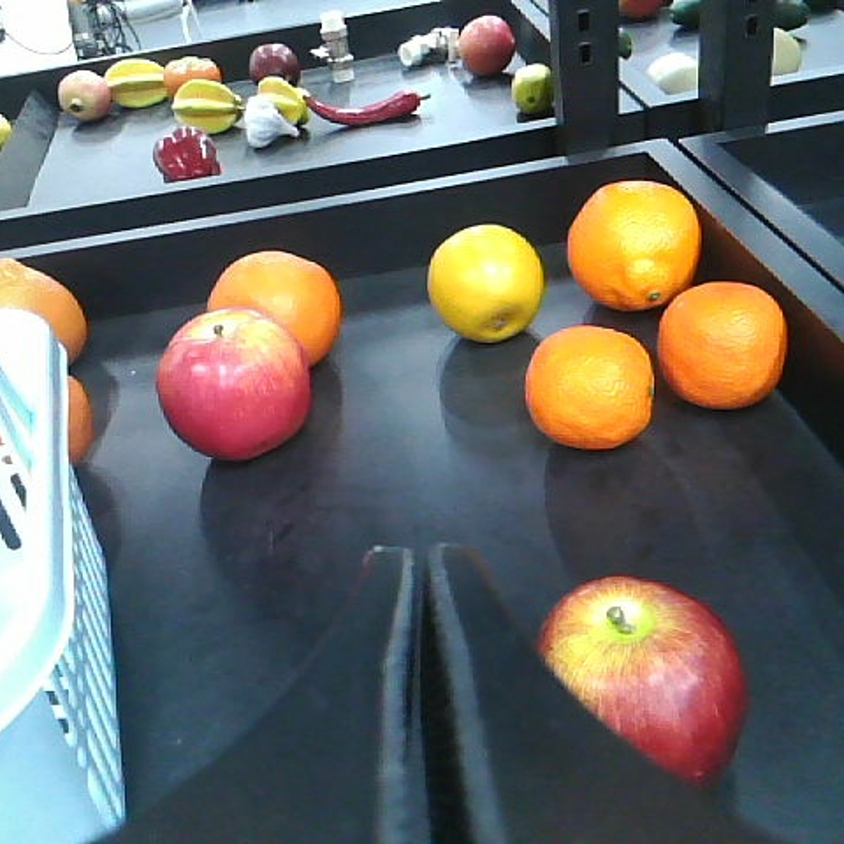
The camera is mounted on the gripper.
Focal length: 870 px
### To set a cup down right next to the apple, which side of the image should it go on, right or left?
right

### If the apple is the target, is a leftward correction in the camera view the wrong move?
yes

